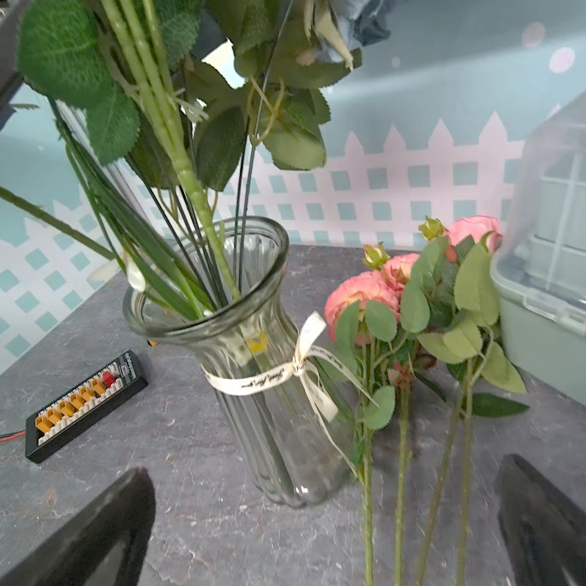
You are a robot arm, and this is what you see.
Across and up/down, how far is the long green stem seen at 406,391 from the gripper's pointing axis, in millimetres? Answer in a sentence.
To center the long green stem seen at 406,391 on the tool axis, the gripper moves 82 mm right and 135 mm down.
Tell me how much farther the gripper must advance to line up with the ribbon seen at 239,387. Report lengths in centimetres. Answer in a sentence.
To be level with the ribbon seen at 239,387, the gripper must still advance 10 cm.
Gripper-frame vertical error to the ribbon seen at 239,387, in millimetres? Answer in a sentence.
The gripper's vertical error to the ribbon seen at 239,387, expressed in its own frame, is 53 mm down.
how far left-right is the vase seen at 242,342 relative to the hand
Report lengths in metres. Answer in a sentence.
Compared with the fingertips, the vase seen at 242,342 sits off to the side by 0.04 m left.
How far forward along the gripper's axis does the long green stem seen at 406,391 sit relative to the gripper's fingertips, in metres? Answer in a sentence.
Moving straight along its axis, the tool tip reaches the level of the long green stem seen at 406,391 after 0.20 m.
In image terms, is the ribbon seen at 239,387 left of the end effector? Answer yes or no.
yes
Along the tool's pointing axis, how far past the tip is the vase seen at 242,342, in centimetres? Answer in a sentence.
Projected onto the approach axis, the distance from the fingertips to the vase seen at 242,342 comes to 10 cm.
